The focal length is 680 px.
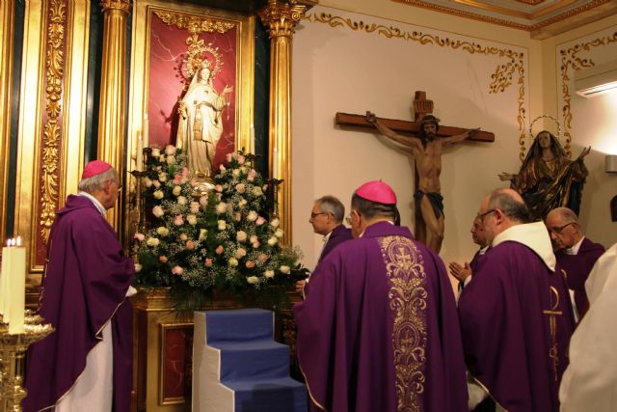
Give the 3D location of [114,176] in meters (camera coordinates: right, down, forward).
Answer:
(-1.37, -0.21, 4.84)

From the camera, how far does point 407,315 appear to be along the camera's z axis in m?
3.57

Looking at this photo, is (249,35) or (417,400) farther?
(249,35)

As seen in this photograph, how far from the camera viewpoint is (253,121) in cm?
695

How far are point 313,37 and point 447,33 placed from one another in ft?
6.55

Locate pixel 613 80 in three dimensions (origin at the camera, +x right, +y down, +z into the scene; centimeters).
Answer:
(363, -149, 815)

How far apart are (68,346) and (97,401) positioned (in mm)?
457

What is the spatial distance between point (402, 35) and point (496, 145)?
1.94 metres

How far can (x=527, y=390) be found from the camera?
3.65 meters

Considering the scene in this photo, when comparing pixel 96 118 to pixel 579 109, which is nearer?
pixel 96 118

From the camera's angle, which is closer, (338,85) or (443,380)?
(443,380)

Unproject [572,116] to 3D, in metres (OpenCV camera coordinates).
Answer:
(3.45, -1.17, 8.94)

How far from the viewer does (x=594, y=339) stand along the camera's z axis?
1666 millimetres

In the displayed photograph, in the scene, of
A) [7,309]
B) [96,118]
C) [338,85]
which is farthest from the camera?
[338,85]

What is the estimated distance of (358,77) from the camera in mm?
7973

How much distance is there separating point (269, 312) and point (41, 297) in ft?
5.34

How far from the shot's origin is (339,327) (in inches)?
135

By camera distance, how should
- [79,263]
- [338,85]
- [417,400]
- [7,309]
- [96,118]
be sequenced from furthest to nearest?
1. [338,85]
2. [96,118]
3. [79,263]
4. [417,400]
5. [7,309]

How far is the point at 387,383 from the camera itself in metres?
3.46

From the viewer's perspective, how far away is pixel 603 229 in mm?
8438

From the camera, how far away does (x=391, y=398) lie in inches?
136

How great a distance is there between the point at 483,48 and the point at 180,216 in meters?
5.26

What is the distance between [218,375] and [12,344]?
9.38 feet
